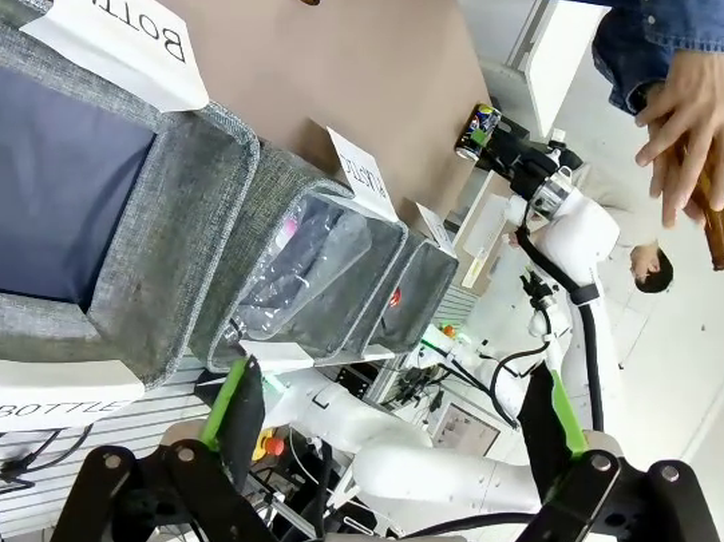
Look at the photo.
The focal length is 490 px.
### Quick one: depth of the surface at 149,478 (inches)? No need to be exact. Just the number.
4

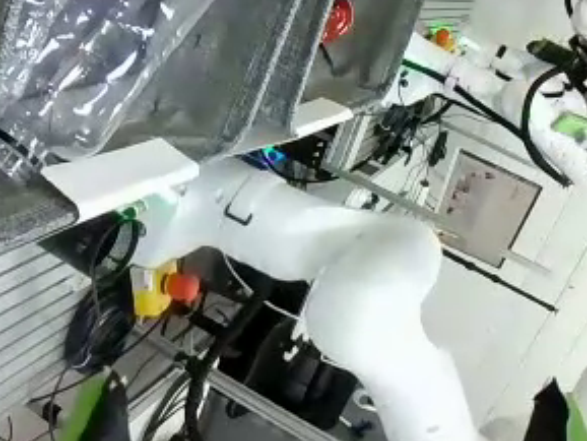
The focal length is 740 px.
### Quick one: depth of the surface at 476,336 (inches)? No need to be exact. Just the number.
134

